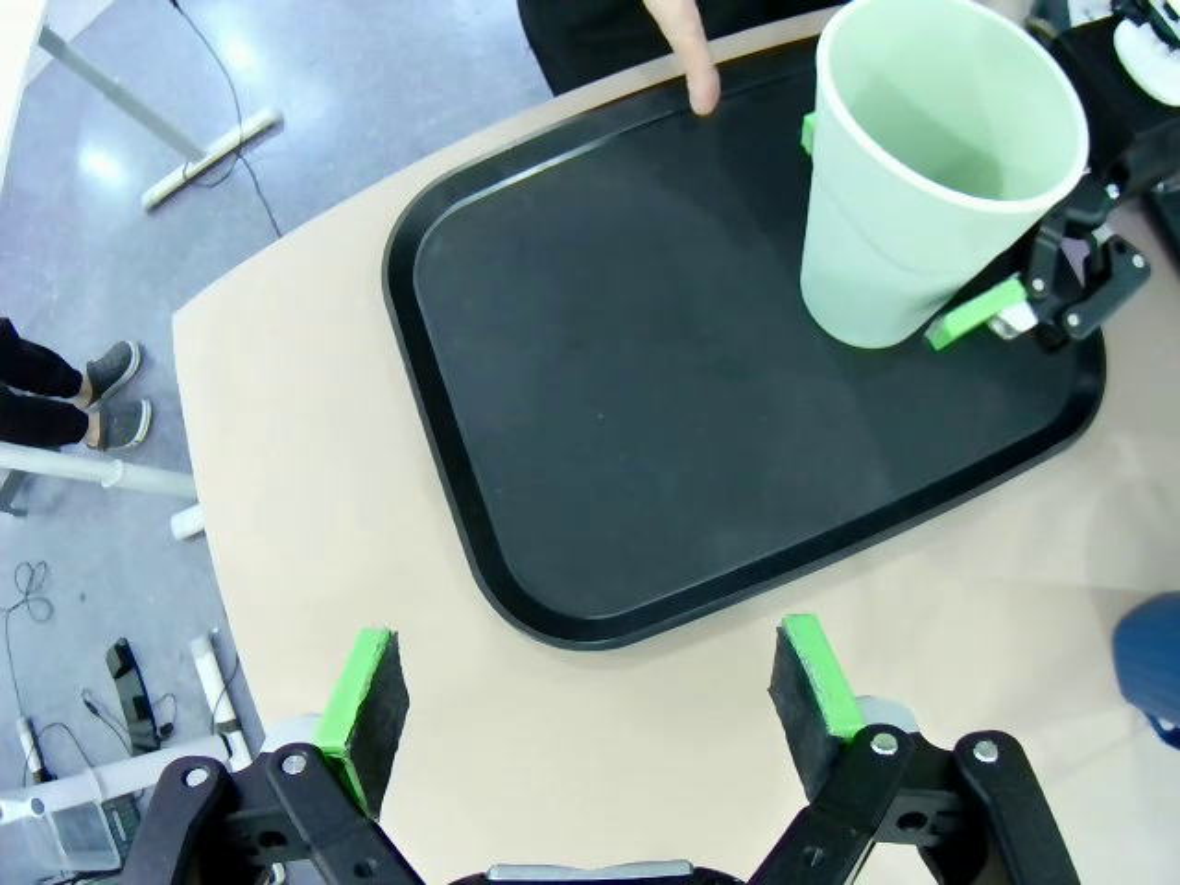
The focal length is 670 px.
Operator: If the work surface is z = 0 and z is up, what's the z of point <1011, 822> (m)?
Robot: 0.226 m.
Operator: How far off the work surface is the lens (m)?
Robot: 0.315 m.
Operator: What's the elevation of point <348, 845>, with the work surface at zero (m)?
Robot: 0.240 m.
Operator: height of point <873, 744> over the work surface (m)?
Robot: 0.210 m.
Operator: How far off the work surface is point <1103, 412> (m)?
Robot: 0.000 m.
